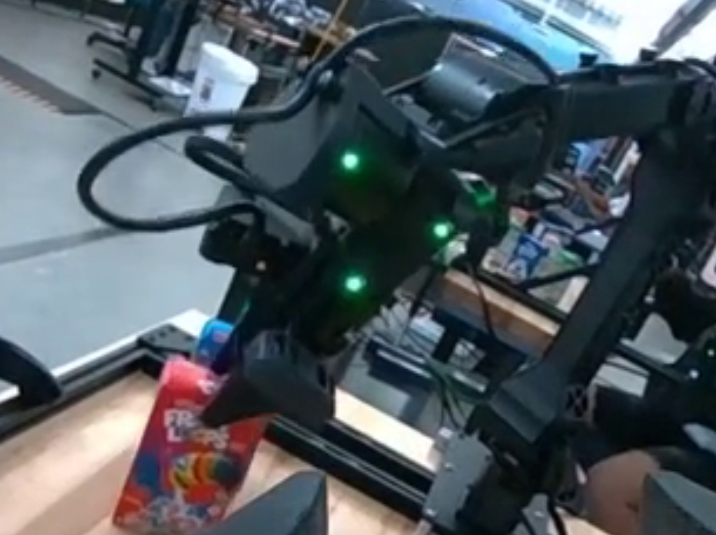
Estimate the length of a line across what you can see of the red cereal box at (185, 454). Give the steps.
Actual span ≈ 7.5 cm
Edge pixels: (141, 439), (245, 475)
Span in the image = √((245 - 141)² + (475 - 439)²) = 110 px
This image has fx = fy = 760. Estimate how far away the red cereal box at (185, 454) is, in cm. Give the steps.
Depth = focal length × actual span / span in the image = 760 × 7.5 / 110 = 51.8 cm
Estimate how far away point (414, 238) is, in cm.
43.4
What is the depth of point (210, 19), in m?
5.456
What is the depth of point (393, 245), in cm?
43.2
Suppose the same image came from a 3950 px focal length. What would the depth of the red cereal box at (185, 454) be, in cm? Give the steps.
Depth = focal length × actual span / span in the image = 3950 × 7.5 / 110 = 269.3 cm
